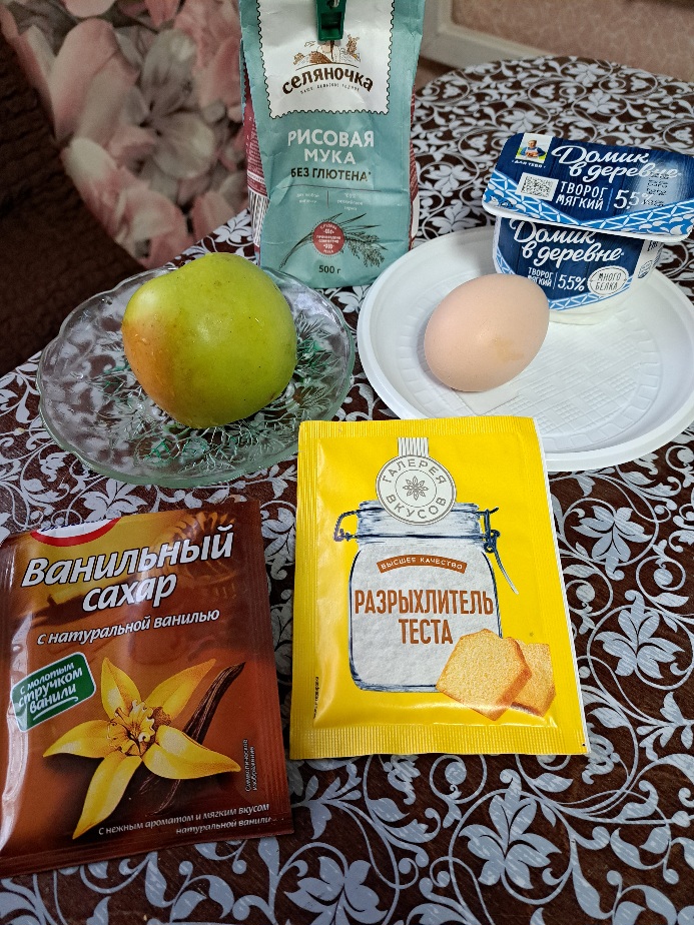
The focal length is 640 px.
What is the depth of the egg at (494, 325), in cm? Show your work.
Endpoints: (425, 332), (547, 332)
Real span: about 5.1 cm
Span in the image = 547 - 425 = 122 px
Distance from the camera = focal length * real span / span in the image = 640 * 5.1 / 122 = 26.8 cm
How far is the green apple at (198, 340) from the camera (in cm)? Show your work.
Endpoints: (122, 340), (296, 340)
Real span: about 6.8 cm
Span in the image = 296 - 122 = 174 px
Distance from the camera = focal length * real span / span in the image = 640 * 6.8 / 174 = 25.0 cm
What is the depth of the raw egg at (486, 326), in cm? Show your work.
Endpoints: (425, 332), (547, 332)
Real span: about 5.2 cm
Span in the image = 547 - 425 = 122 px
Distance from the camera = focal length * real span / span in the image = 640 * 5.2 / 122 = 27.3 cm
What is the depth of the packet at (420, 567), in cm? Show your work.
Endpoints: (437, 419), (437, 753)
Real span: about 11.5 cm
Span in the image = 753 - 419 = 334 px
Distance from the camera = focal length * real span / span in the image = 640 * 11.5 / 334 = 22.0 cm
